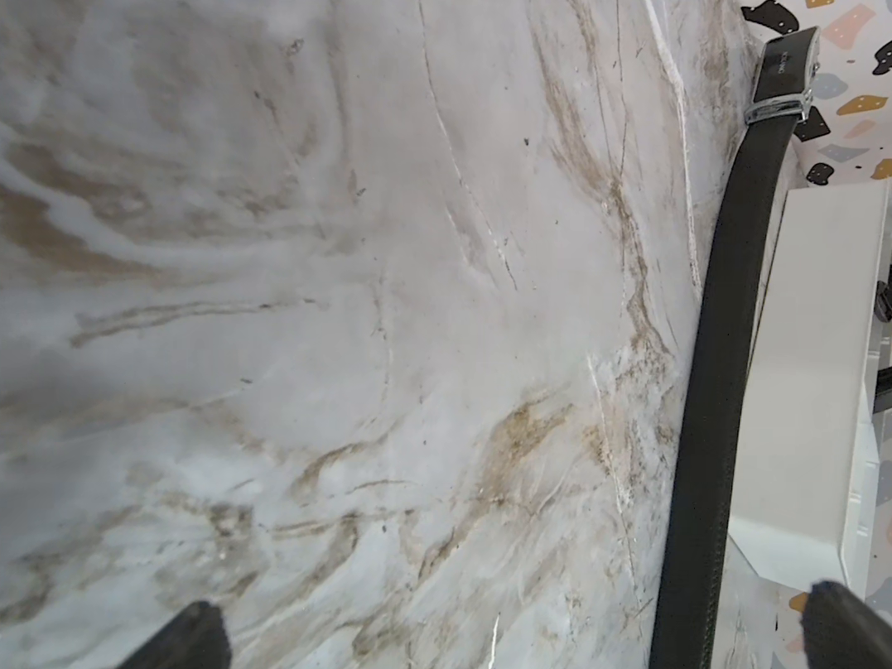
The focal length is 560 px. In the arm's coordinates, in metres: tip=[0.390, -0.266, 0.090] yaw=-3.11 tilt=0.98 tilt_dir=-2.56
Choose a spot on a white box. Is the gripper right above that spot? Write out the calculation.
White box: at (811, 378)
Where the gripper would land: (269, 521)
Error right in the image ~ 0.397 m
Error up in the image ~ -0.006 m, ignoring height (the point only appears above the landing spot because of the viewpoint)
Image right, in the arm's axes = (cos(yaw), sin(yaw)) = (cos(-3.11), sin(-3.11)) = (-1.000, -0.032)
Image up, in the arm's axes = (-sin(yaw), cos(yaw)) = (0.032, -1.000)
Move = error right * image right + error up * image up = 0.397 * (-1.000, -0.032) + (-0.006) * (0.032, -1.000) = (-0.397, -0.007) m
New position = tip + move = (0.390, -0.266) + (-0.397, -0.007) = (-0.007, -0.273) m
Distance to move = sqrt((-0.397)**2 + (-0.007)**2) = 0.397 m
Lined up (within 0.02 m)? 0.397 >= 0.02, so no
